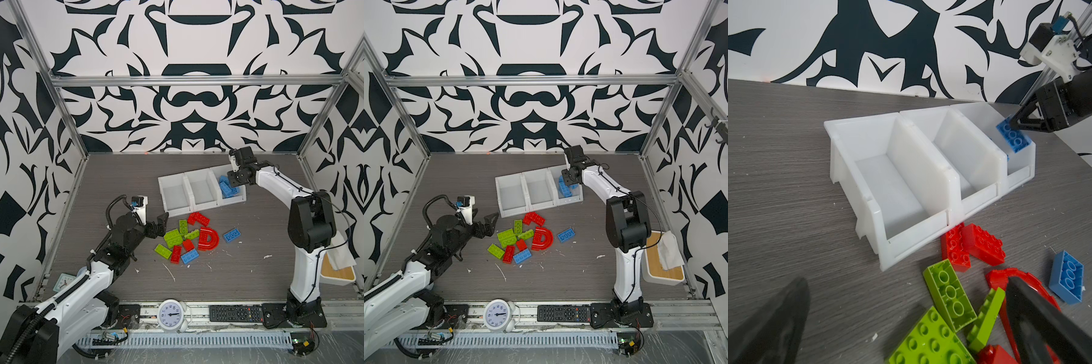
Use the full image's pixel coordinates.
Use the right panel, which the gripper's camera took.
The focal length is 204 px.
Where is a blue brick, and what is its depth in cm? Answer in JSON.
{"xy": [1067, 276], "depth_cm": 29.3}
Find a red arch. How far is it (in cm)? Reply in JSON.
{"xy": [1000, 276], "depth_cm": 27.0}
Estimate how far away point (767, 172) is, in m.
0.29
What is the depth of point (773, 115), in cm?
36.4
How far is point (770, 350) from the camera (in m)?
0.08
